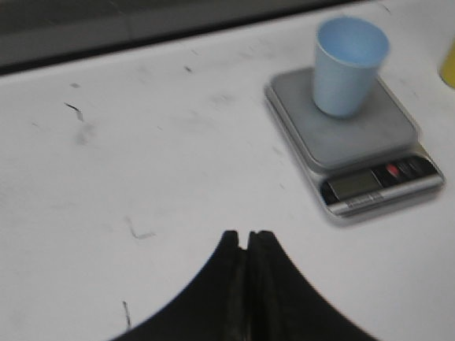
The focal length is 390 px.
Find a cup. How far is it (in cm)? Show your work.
Pixel: (352, 46)
Opposite edges: (316, 53), (374, 80)
Size in the image = sqrt((374 - 316)**2 + (80 - 53)**2) = 64 px
Real size ~ 6.7 cm
Distance from the camera = focal length * real size / size in the image = 390 * 6.7 / 64 = 40.8 cm
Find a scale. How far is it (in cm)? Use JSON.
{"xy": [364, 161], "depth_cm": 42.7}
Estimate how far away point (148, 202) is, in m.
0.41
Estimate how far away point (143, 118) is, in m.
0.48
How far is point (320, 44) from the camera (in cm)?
40.8
